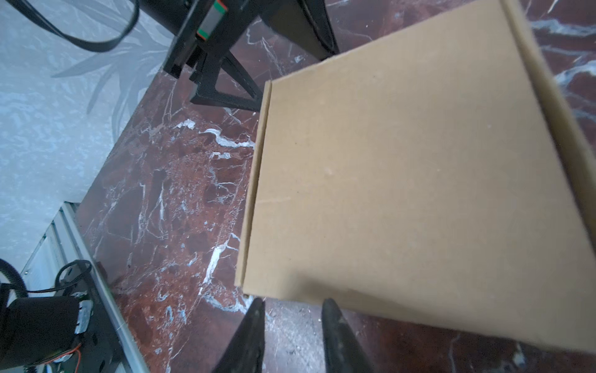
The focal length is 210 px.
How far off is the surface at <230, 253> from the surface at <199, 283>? 4.4 centimeters
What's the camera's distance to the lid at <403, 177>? 10.4 centimeters
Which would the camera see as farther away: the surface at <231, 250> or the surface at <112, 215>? the surface at <112, 215>
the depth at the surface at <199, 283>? 20.9 centimeters
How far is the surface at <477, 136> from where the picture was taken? 9.4 centimeters
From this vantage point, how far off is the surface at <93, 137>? 46.9 centimeters
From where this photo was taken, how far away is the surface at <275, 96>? 16.6 centimeters
